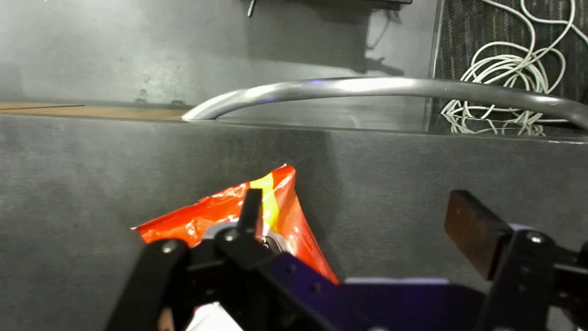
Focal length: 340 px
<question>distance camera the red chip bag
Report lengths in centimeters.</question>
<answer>30.3</answer>
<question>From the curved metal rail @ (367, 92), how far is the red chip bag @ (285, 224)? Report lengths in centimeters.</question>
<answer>17.4</answer>
